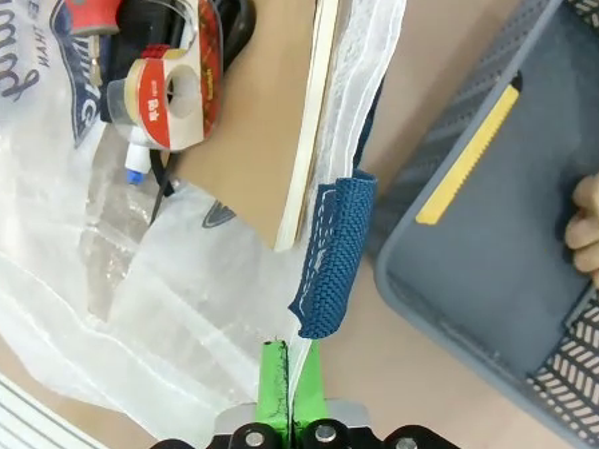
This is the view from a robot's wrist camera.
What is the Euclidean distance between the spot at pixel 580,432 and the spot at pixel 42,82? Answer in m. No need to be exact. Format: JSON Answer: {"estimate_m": 0.47}
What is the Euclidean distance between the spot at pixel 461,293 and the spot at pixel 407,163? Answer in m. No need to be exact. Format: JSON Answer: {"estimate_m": 0.11}
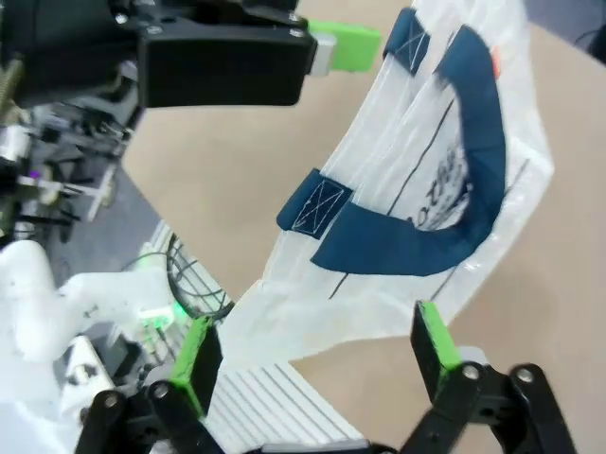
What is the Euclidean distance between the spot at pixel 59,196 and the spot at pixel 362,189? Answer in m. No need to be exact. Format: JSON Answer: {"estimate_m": 3.06}
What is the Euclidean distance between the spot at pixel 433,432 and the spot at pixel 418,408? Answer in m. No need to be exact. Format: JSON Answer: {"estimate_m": 0.37}
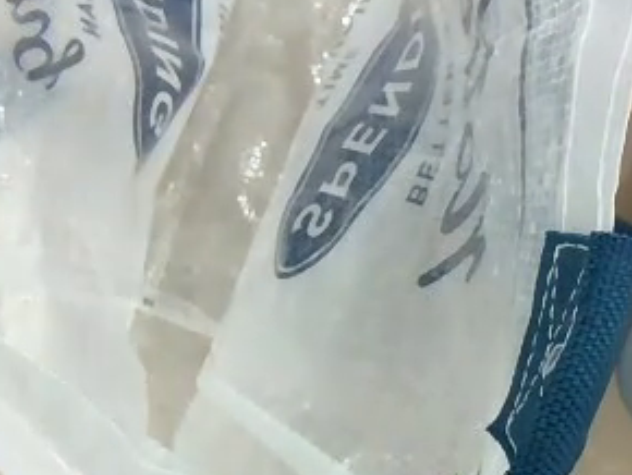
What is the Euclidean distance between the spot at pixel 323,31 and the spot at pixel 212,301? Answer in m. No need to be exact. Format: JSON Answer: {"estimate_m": 0.13}
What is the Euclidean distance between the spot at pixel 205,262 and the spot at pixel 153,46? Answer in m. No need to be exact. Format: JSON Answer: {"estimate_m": 0.10}
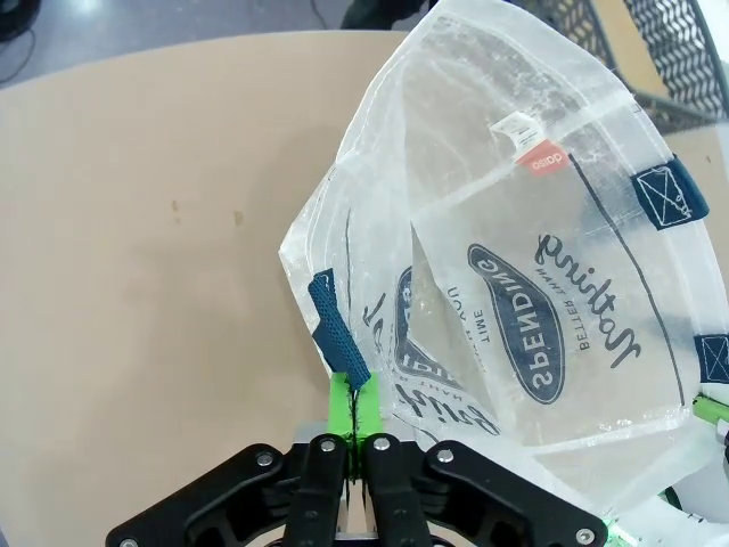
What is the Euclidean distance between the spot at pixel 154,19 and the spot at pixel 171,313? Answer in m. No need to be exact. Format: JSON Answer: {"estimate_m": 1.40}
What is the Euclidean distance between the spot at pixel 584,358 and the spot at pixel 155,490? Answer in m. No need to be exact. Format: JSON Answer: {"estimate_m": 0.39}
